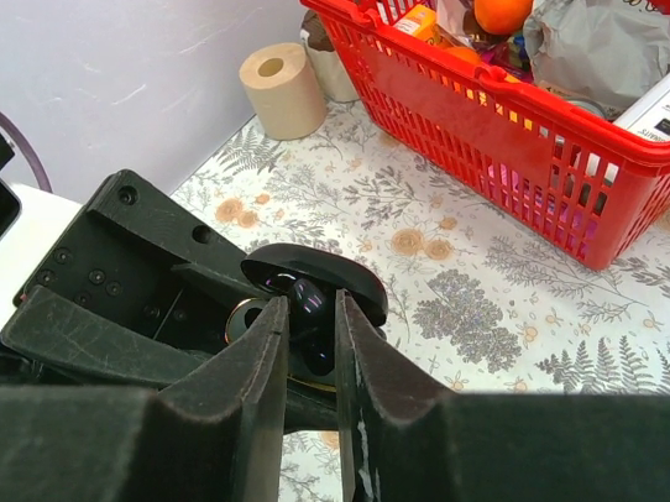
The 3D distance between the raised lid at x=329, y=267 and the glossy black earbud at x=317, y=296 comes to 1.0 cm.
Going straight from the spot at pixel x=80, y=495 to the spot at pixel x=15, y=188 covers 19.5 cm.
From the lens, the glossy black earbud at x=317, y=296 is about 15.3 cm away.
